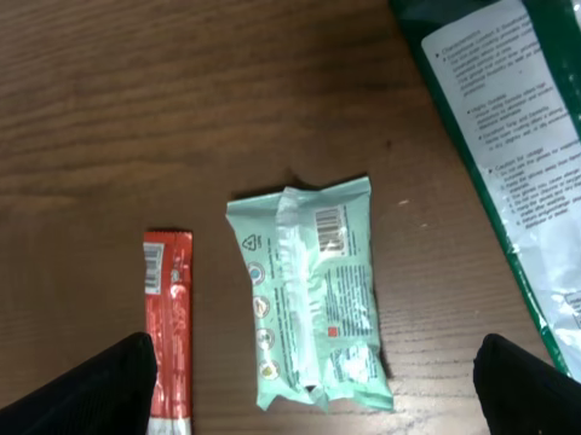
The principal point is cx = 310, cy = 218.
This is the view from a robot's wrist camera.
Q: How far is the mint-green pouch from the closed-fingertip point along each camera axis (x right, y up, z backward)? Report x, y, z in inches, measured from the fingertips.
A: -0.2, 1.1, -4.9
